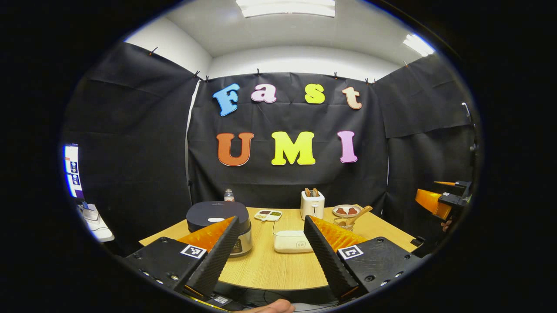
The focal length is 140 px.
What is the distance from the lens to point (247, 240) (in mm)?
357

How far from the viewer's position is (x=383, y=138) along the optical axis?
0.876 m

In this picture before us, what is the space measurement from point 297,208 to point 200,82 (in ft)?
5.326

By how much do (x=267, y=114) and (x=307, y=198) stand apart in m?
0.794

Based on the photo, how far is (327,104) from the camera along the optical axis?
41.54 inches

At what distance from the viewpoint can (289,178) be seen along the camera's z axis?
3.371 ft

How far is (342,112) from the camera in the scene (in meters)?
1.026

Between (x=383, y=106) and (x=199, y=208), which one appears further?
(x=383, y=106)

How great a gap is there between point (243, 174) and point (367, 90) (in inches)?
55.37

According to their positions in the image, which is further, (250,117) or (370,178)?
(250,117)

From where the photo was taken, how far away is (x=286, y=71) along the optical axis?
1188 millimetres

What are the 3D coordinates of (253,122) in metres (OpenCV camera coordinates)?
(-0.192, -0.327, 1.085)

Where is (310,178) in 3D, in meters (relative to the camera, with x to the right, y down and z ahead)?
(0.253, 0.178, 1.021)

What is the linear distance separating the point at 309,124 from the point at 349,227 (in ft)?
2.886

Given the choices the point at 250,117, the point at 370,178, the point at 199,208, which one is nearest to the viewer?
the point at 199,208

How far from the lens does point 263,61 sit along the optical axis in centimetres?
128.4

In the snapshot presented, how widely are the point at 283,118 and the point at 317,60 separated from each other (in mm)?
1080

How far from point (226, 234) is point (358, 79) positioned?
161.1 centimetres

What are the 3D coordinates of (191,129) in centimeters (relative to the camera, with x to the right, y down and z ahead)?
(-75.6, -28.1, 104.0)

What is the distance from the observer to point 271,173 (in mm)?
1034

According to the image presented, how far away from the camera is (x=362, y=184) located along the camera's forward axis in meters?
0.908

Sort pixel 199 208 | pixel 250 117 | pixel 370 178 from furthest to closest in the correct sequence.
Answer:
1. pixel 250 117
2. pixel 370 178
3. pixel 199 208

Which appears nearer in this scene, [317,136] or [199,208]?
[199,208]
